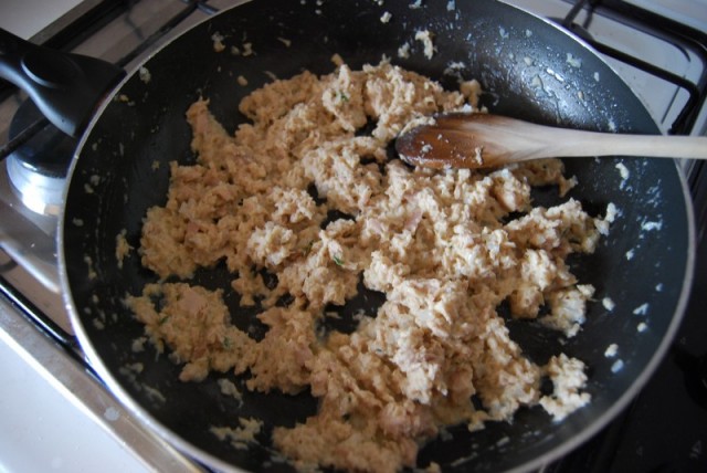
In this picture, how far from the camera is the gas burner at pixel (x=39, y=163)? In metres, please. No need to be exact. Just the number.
0.44
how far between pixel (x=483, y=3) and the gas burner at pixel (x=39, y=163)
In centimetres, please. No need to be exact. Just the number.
27
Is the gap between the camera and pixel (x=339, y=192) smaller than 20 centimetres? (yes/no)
No.
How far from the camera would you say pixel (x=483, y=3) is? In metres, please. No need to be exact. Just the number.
0.51
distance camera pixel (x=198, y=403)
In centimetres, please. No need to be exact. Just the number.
40
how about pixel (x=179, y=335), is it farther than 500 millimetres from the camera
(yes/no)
No.
